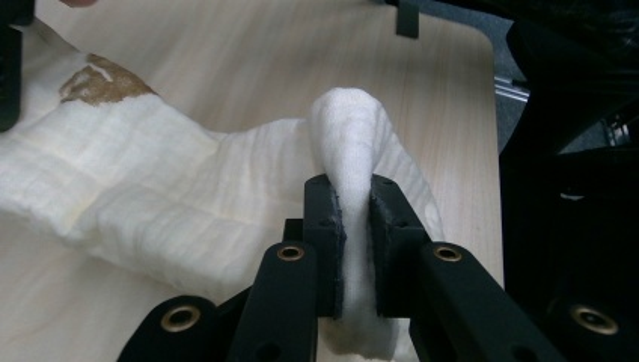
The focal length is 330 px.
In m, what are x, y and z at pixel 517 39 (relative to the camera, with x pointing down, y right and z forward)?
(-0.137, 0.192, 0.315)

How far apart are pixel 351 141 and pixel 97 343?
165 millimetres

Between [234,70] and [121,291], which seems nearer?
[121,291]

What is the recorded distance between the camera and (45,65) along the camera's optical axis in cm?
11.4

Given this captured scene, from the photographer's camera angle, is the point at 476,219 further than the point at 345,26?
No

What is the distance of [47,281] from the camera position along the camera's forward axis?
173mm

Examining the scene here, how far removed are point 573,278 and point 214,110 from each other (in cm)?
32.1

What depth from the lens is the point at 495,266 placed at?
21.0 centimetres

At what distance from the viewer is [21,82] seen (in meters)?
0.107

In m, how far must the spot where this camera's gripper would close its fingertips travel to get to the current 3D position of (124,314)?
0.141

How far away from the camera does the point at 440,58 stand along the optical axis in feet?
0.971

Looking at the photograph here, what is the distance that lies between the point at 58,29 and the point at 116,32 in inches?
1.70

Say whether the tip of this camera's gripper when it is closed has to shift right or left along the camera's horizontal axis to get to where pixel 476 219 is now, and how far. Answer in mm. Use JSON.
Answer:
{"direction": "right", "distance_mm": 98}

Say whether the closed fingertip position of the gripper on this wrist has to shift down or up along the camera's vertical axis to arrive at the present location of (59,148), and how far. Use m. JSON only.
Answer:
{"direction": "up", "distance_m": 0.017}

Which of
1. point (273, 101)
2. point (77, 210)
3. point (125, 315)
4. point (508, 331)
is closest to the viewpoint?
point (508, 331)

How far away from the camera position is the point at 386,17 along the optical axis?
0.315 metres

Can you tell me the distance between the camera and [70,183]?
96 mm

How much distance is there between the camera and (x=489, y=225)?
223 mm

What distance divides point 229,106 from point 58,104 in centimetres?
14.1

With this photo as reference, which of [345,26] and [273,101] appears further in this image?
[345,26]

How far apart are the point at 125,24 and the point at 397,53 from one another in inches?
9.13

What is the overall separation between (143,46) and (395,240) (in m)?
0.272

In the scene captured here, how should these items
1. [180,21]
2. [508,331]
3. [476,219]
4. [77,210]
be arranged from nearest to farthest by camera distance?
[508,331], [77,210], [476,219], [180,21]

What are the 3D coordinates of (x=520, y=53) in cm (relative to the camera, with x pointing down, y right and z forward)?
(-12.3, 19.4, 31.3)

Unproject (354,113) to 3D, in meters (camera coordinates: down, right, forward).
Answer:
(-0.023, 0.012, 0.113)

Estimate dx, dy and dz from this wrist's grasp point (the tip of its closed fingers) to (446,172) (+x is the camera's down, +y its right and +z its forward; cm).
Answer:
(-1.4, 8.3, 12.5)

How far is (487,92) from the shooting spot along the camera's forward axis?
283mm
